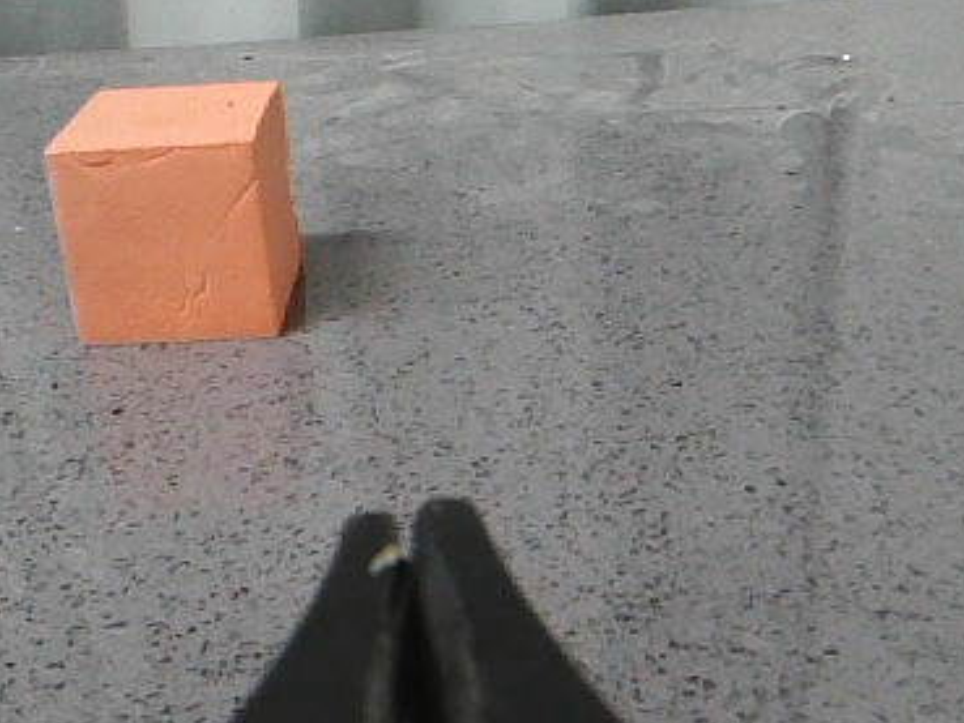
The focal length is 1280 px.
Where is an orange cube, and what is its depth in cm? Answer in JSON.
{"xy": [165, 178], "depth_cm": 36.3}
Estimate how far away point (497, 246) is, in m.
0.433
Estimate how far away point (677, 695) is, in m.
0.233
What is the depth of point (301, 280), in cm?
42.0
